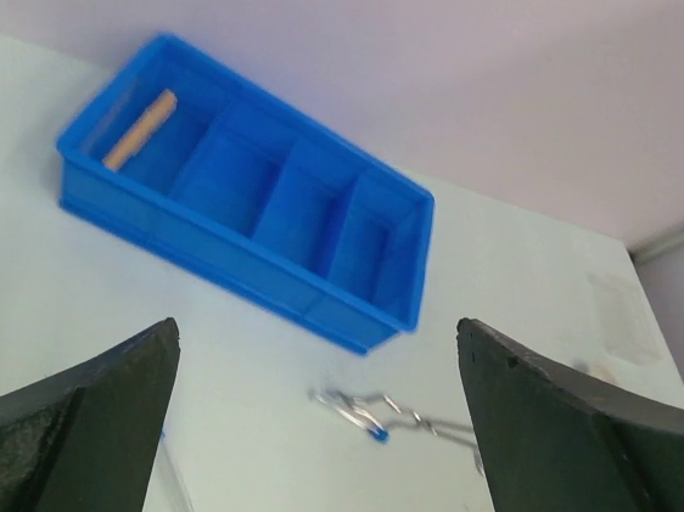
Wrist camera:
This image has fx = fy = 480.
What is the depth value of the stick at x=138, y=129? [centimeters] Depth: 47.5 cm.
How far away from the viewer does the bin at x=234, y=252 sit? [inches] I'd say 16.5 in.
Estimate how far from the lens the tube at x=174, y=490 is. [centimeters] Depth: 36.7 cm.
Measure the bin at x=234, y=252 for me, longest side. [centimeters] It's about 34.7 cm long.
